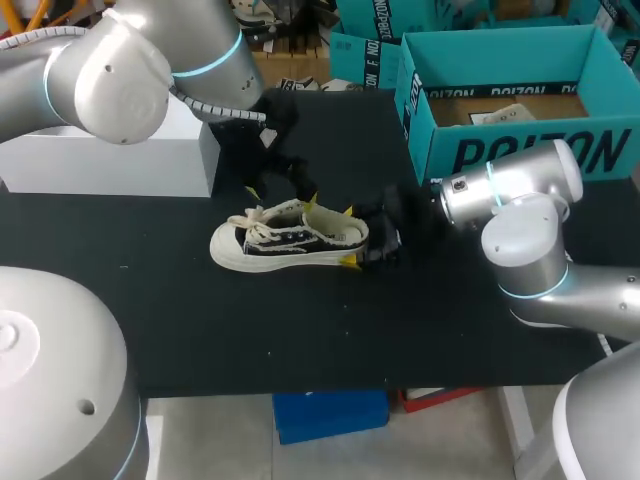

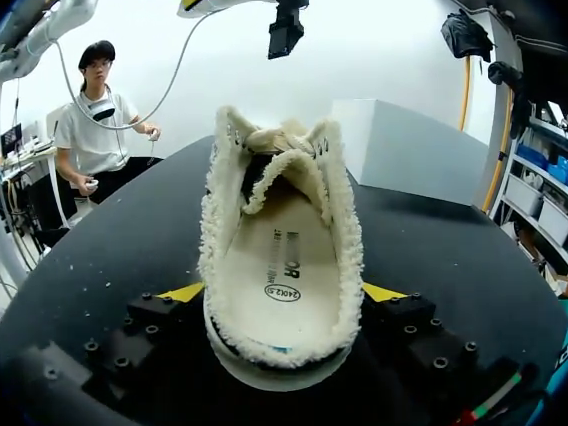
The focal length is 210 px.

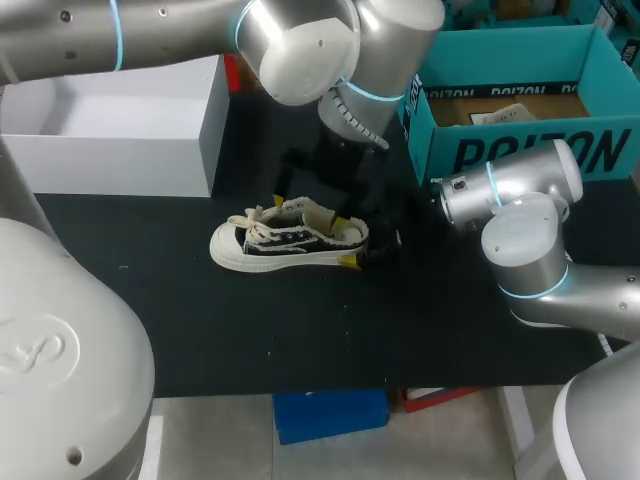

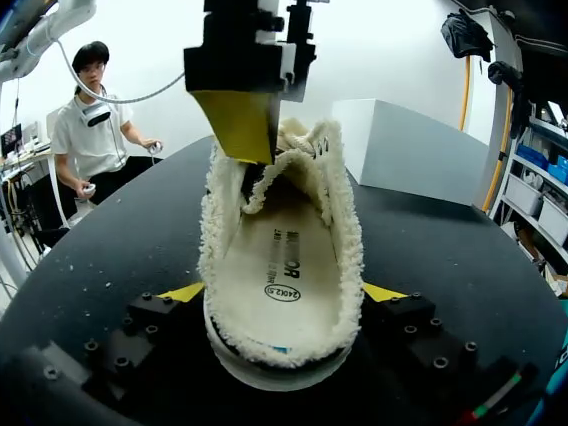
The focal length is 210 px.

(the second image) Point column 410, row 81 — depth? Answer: About 1110mm.
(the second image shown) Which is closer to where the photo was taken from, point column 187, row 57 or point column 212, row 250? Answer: Point column 212, row 250.
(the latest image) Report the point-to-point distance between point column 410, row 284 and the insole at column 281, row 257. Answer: About 109mm.
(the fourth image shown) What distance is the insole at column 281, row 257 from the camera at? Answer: About 118mm.
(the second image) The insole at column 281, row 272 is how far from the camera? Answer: About 110mm.
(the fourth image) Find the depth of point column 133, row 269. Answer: About 124mm.
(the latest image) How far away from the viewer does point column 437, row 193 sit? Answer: About 315mm.
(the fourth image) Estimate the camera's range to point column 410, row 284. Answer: About 139mm.
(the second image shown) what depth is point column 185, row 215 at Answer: About 198mm.
